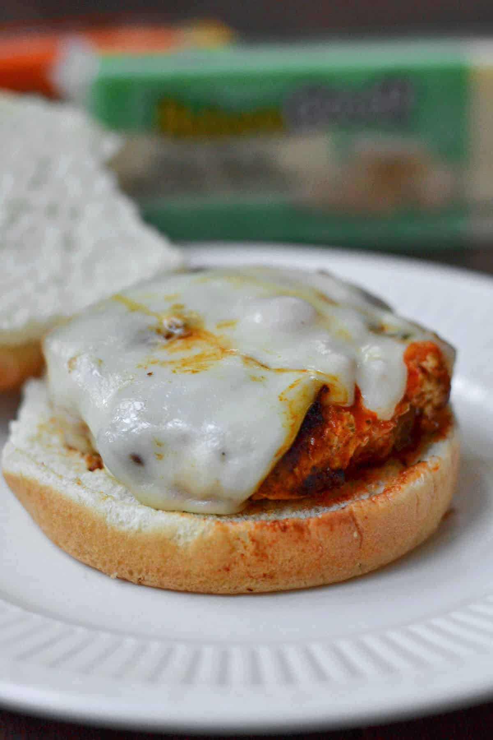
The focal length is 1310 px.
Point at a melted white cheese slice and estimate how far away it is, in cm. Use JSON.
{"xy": [219, 377], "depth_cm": 28.8}
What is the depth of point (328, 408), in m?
0.289
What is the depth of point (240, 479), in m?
0.279
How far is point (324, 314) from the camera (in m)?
0.310
